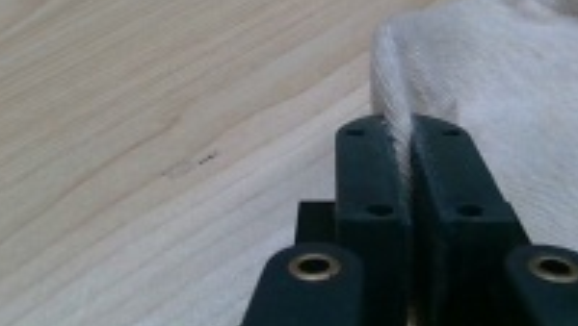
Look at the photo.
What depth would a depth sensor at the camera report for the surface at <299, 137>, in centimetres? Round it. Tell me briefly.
That's 21 cm.
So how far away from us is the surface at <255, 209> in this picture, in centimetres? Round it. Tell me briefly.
That's 19 cm.
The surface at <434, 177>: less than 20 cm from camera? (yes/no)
yes
